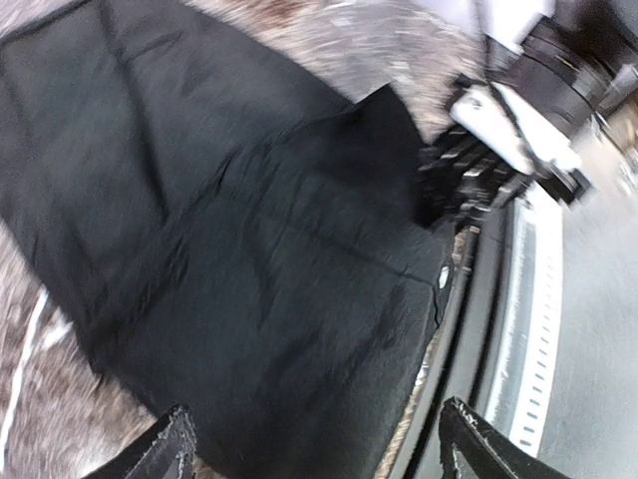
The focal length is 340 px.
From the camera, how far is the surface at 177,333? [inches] 6.4
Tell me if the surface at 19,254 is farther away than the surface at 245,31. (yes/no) No.
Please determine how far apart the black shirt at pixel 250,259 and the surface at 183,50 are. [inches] 7.6
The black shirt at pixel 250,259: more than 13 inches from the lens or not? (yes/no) No.
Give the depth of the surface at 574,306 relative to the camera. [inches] 10.2
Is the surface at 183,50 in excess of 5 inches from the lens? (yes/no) Yes.
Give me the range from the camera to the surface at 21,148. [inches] 6.6
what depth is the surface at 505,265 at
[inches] 10.0
